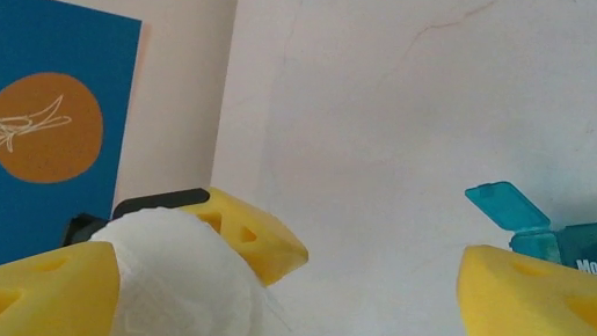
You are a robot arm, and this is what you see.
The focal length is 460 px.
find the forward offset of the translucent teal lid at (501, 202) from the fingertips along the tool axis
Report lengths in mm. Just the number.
122
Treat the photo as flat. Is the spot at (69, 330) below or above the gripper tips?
below
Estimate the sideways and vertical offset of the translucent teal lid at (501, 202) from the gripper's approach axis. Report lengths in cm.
11.3 right, 8.1 down
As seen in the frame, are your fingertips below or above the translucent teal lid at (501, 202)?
below
